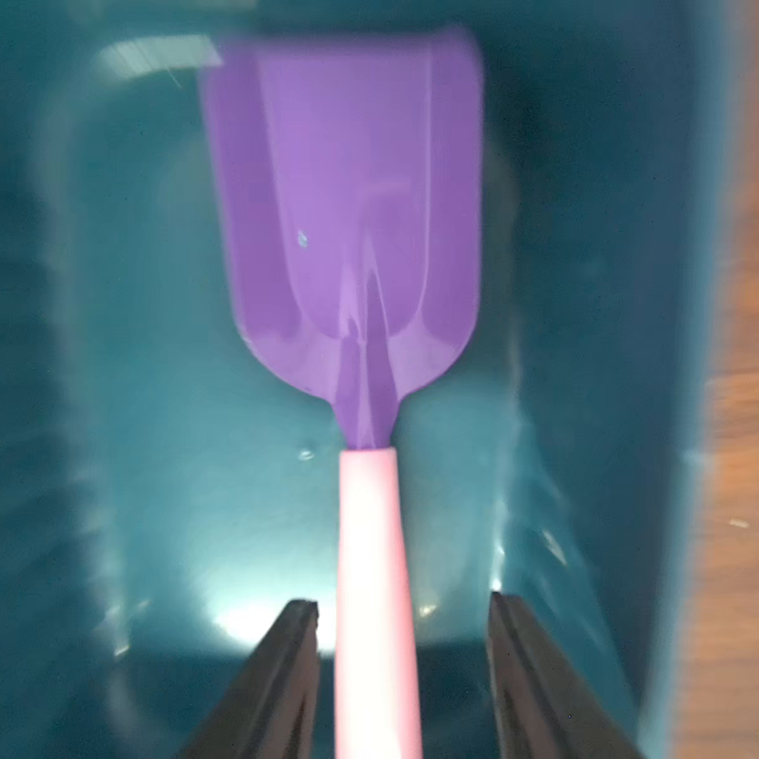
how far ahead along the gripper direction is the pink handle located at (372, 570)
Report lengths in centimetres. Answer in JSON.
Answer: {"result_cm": 2.1}
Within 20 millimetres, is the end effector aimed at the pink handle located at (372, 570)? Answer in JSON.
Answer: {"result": true}
